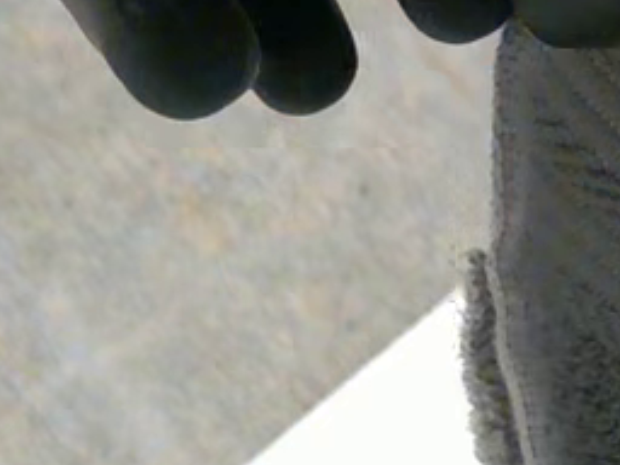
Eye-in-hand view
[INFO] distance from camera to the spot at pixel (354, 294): 0.692 meters
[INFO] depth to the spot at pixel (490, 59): 0.672 meters
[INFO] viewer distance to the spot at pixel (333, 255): 0.686 meters
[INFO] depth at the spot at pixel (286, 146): 0.672 meters
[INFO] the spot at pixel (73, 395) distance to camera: 0.693 meters
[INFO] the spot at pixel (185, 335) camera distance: 0.689 meters
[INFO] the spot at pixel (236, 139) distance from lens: 0.668 meters
